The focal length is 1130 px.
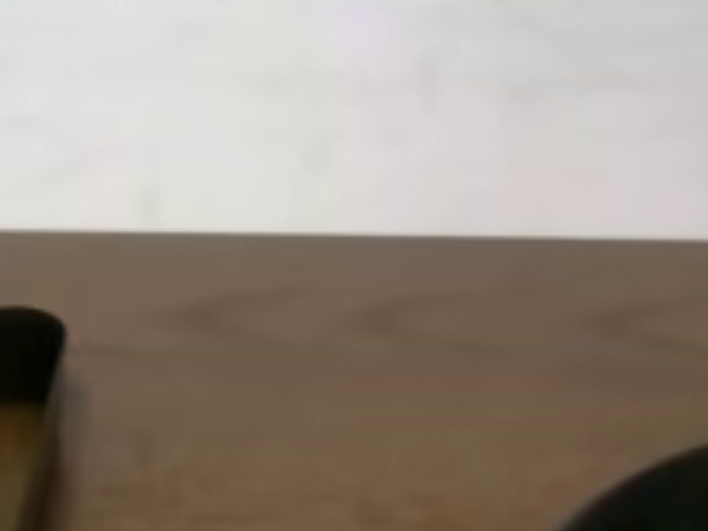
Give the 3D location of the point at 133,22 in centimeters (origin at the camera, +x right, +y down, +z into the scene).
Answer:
(-10.6, -11.5, 55.9)

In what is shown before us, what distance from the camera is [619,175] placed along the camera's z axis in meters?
0.61

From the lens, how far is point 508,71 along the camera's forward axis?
0.58m

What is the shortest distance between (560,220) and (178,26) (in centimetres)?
22.5

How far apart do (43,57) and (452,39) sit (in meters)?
0.20

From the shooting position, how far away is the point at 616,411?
0.47 m

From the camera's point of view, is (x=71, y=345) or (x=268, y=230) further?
(x=268, y=230)

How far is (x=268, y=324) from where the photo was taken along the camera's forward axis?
1.721ft

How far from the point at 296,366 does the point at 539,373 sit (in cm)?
10.6

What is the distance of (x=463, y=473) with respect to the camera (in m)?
0.42

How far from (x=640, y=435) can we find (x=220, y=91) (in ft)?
0.89

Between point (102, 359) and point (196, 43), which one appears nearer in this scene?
point (102, 359)

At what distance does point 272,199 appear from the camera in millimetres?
603

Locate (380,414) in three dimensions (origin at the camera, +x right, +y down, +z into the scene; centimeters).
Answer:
(1.1, 6.1, 45.5)

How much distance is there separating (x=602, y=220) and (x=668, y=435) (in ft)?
0.65

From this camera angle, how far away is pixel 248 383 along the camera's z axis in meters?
0.47

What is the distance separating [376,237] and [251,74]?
0.362 ft

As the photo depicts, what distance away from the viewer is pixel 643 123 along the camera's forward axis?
0.60 metres

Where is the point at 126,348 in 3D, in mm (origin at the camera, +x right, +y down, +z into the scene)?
(-101, 38, 499)

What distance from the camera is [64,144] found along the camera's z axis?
58.2 cm

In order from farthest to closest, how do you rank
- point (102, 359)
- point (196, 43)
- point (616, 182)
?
point (616, 182), point (196, 43), point (102, 359)

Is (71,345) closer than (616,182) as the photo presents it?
Yes

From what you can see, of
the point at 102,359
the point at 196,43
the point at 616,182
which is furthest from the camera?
the point at 616,182
